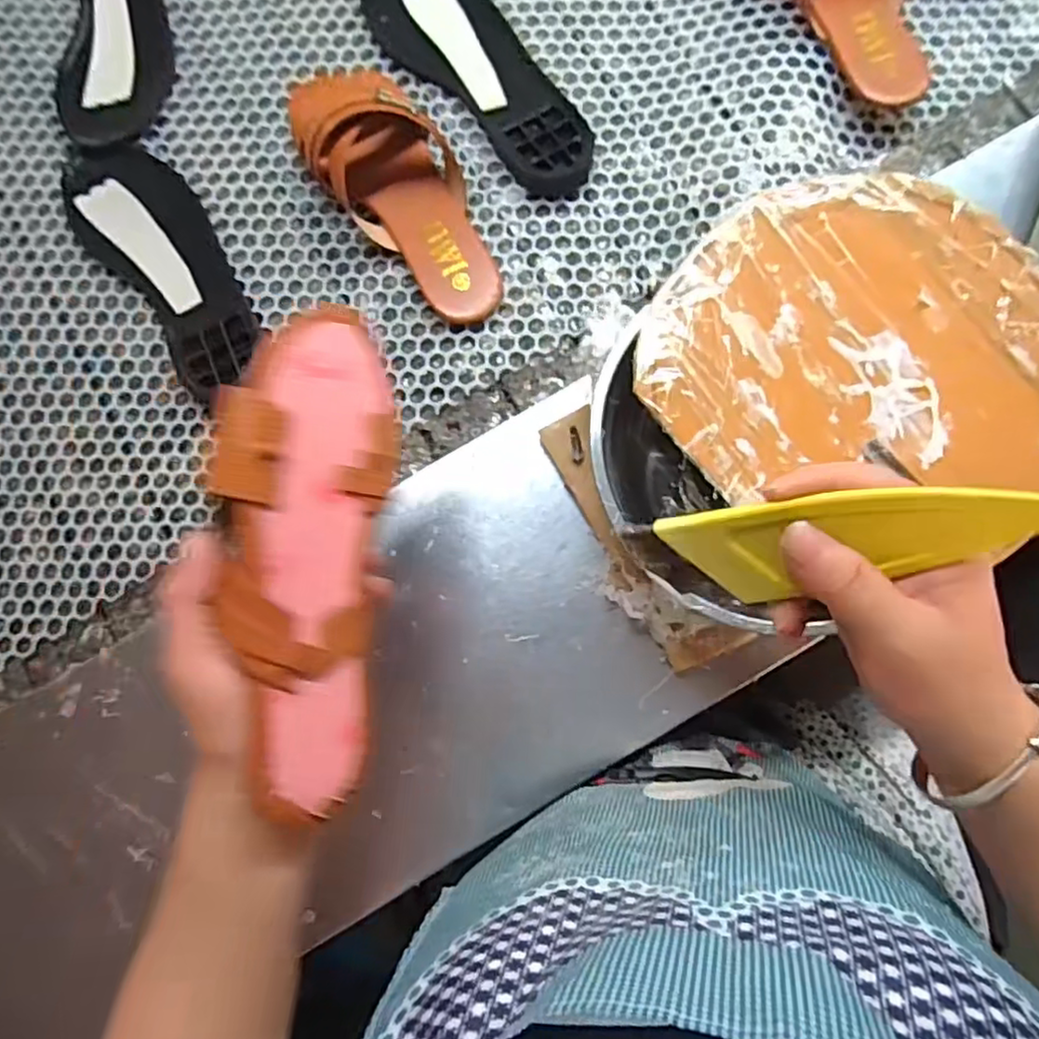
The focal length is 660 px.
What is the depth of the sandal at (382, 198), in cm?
48.3
